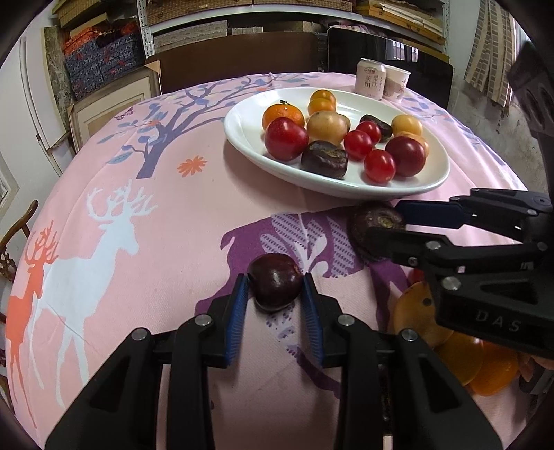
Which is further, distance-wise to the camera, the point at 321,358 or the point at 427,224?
the point at 427,224

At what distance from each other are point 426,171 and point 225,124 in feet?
0.70

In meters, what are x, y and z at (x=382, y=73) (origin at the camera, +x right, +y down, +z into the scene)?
(0.227, -0.321, 0.312)

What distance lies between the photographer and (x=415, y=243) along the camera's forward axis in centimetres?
9.3

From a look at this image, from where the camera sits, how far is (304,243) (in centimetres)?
14.8

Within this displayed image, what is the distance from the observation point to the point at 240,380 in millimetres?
93

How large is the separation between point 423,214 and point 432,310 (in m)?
0.07

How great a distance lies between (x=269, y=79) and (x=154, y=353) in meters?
0.55

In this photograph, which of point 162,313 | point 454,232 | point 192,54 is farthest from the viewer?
point 192,54

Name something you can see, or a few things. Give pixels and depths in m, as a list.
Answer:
- chestnut (275, 281): 0.110 m
- desk (139, 215): 0.169 m

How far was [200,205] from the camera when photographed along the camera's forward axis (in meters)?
0.17

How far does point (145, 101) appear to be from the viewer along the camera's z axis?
41.6cm

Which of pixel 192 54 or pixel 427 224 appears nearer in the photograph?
pixel 427 224

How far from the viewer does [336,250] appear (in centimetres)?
14.3

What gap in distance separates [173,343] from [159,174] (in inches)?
7.58

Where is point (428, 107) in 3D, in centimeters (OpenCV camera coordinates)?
(37.3, -29.0, 34.8)

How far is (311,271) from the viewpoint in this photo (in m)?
0.14

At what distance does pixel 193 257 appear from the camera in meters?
0.14
